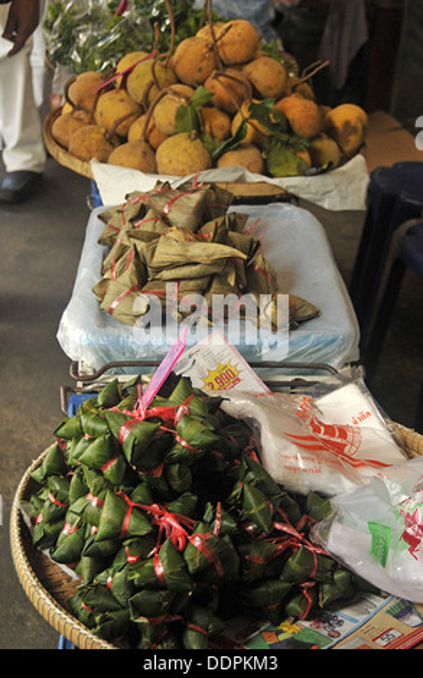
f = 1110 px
How far away does the white plastic bag at (319,437) sit from the point where this was shot?
=> 1.31 m
How far away does pixel (198,297) sit from the point where this was shot?
=> 1.52 m
How far away does pixel (159,225) sit from the point where this was shot?
=> 1.59 m
